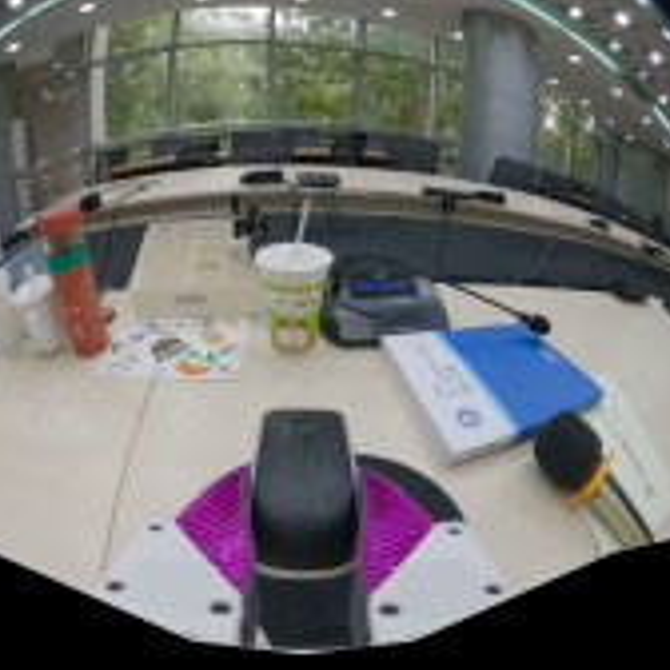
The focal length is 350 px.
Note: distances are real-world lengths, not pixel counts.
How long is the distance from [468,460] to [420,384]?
108 millimetres

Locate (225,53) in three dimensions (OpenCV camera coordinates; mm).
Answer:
(-1450, -4065, 3572)

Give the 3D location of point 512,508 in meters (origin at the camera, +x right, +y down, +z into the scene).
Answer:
(0.186, 0.175, 0.290)

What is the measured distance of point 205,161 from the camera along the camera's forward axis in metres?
2.34

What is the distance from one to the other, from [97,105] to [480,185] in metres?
5.31

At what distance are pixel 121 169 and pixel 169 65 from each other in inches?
87.94

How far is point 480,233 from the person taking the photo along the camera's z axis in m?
2.04

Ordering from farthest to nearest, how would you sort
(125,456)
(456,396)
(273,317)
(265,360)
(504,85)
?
1. (504,85)
2. (265,360)
3. (273,317)
4. (456,396)
5. (125,456)

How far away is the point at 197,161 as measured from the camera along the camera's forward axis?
7.508 feet

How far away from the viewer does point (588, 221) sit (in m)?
2.04

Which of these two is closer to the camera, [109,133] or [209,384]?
[209,384]

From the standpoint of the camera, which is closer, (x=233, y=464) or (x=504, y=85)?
(x=233, y=464)

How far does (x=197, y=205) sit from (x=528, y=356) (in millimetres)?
1454

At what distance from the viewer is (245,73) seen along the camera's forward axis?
12.610 ft

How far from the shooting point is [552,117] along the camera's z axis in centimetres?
471.4

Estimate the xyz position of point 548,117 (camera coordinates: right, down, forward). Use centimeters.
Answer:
(427.2, -416.9, 471.6)

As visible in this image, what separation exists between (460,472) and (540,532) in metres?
0.12

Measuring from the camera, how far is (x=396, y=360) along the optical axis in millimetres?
443

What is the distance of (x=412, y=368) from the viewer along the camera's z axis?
1.409ft

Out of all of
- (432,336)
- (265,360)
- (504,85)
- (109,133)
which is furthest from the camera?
(109,133)

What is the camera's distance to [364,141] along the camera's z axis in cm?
259.1

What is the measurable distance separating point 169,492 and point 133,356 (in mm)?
236

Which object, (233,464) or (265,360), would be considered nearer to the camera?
(233,464)
